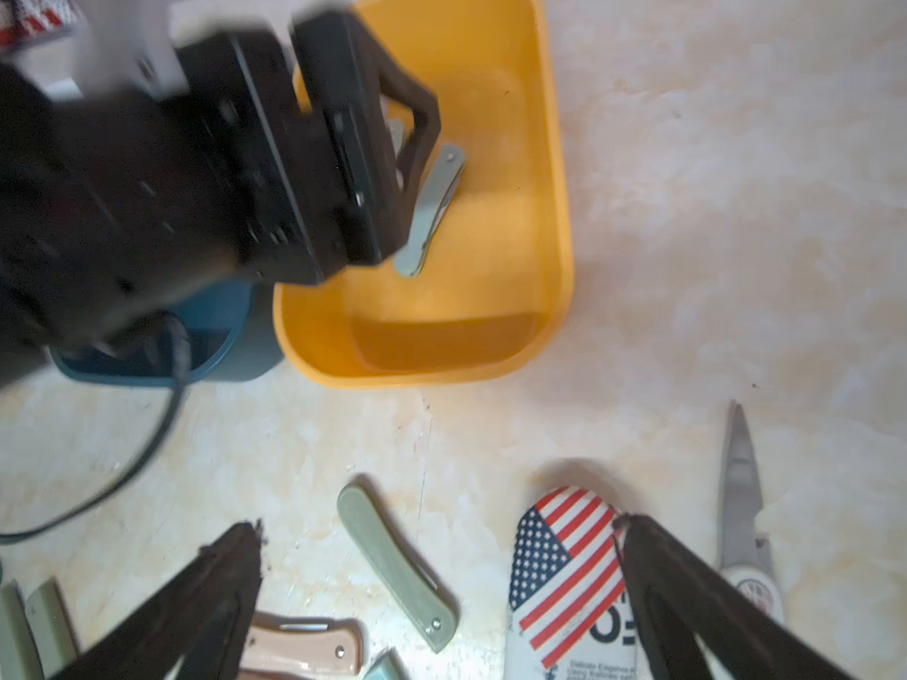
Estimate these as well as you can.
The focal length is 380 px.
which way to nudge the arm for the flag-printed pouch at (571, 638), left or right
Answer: right
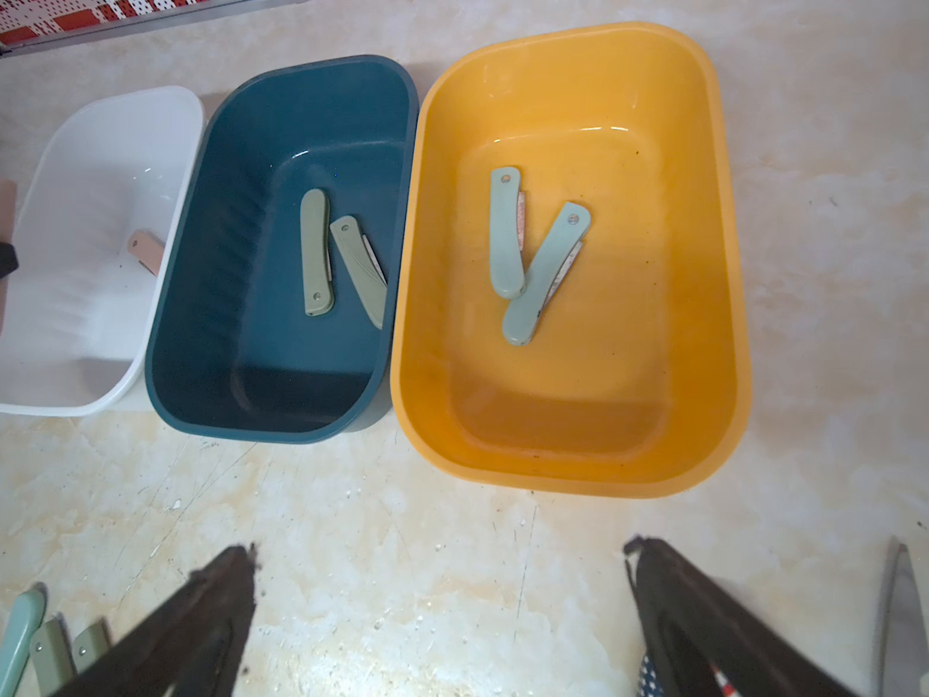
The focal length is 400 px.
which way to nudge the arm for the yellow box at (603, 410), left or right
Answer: right
